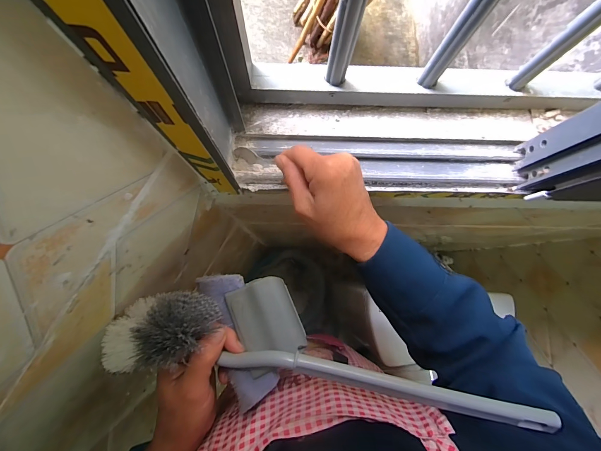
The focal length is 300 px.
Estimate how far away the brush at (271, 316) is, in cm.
25.4
